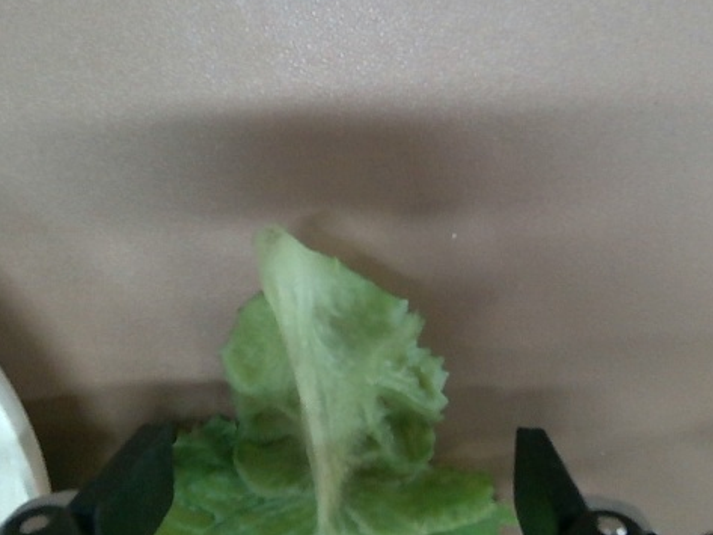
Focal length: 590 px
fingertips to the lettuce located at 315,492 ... 0.016 m.
